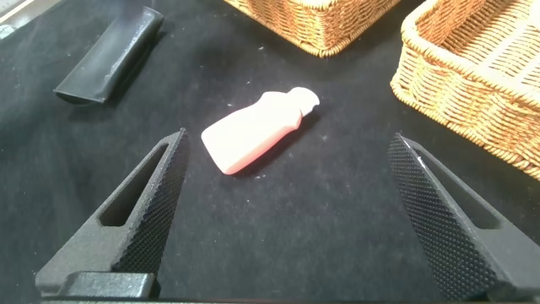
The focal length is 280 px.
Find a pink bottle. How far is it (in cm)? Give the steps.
Position in the image: (253, 131)
Endpoints: (211, 157), (311, 90)
Span in pixels = √((311 - 211)² + (157 - 90)²) = 120 px
True span ≈ 11.7 cm
Distance = focal length × true span / span in pixels = 280 × 11.7 / 120 = 27.3 cm
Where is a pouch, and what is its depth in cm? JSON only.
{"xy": [110, 55], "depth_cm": 36.4}
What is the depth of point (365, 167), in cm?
24.1
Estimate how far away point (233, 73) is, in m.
0.334
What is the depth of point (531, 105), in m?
0.169
